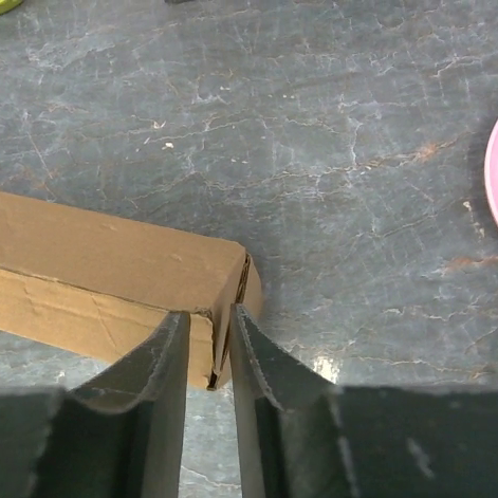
Could you work out how far sideways the hand must move to line up with the box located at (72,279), in centimetres? left by 5.5 centimeters
Give the along-axis distance from the fingertip plane to the box. I need it in centimetres. 1.9 centimeters
